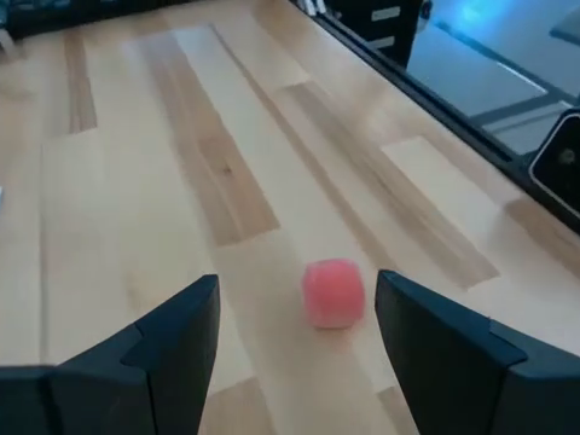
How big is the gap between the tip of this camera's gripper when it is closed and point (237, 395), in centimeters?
8.1

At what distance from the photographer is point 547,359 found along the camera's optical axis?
62 millimetres

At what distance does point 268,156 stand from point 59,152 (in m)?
0.155

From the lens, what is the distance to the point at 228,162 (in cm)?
26.7

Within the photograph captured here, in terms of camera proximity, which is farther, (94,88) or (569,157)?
(94,88)

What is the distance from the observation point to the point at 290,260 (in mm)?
212

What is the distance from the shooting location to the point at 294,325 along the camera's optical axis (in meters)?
0.187

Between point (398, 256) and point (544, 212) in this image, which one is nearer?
point (398, 256)

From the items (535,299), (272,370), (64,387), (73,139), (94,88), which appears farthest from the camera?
(94,88)

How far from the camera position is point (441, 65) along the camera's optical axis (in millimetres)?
1927

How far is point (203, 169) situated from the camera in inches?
10.33

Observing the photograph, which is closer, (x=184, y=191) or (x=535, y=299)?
(x=535, y=299)

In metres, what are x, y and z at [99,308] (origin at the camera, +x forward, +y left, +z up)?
(0.191, 0.097, -0.046)

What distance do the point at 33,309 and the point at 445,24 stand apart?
2.549 metres

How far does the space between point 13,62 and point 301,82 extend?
0.968 feet

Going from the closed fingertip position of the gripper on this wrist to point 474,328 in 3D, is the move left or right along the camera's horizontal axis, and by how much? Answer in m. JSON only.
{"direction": "right", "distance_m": 0.032}

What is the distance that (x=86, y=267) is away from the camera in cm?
20.8

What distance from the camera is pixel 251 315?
19.0cm

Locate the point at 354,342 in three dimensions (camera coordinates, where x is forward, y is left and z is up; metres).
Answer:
(0.181, -0.029, -0.057)

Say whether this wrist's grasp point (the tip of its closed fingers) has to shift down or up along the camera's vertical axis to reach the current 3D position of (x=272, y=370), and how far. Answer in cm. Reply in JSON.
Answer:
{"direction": "down", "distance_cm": 4.7}

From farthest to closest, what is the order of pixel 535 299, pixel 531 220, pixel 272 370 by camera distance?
pixel 531 220 → pixel 535 299 → pixel 272 370

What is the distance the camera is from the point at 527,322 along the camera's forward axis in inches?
7.46

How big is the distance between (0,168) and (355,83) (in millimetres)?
282

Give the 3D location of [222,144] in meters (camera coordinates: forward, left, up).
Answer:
(0.281, 0.049, 0.053)

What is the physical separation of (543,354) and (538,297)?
158 millimetres

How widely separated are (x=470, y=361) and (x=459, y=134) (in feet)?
0.809

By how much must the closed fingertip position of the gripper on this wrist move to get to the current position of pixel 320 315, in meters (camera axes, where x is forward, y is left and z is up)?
(0.063, -0.012, -0.023)
